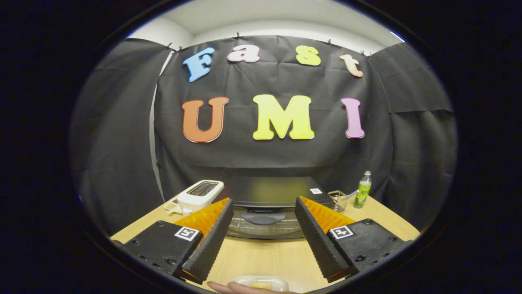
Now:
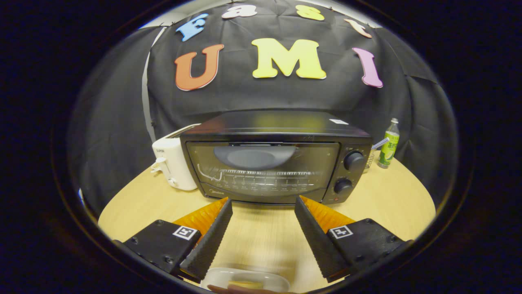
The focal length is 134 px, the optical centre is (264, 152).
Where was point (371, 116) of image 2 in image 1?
[352, 165]
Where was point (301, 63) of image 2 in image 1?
[294, 124]
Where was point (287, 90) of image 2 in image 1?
[281, 151]
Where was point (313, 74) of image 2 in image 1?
[303, 136]
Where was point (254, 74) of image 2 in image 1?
[254, 136]
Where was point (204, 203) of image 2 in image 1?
hidden
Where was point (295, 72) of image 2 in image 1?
[288, 133]
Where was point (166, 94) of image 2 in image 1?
[174, 140]
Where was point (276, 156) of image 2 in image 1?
[276, 218]
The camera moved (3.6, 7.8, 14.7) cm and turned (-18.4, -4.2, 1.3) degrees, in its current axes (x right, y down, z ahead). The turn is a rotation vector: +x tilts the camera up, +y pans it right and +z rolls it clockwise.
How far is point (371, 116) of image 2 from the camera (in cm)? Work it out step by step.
Same point in image 1: (352, 165)
Lens distortion: too large to triangulate
Depth by eye ≈ 51.5 cm
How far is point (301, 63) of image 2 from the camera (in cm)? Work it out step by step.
Same point in image 1: (294, 124)
Lens distortion: too large to triangulate
Depth by eye ≈ 47.8 cm
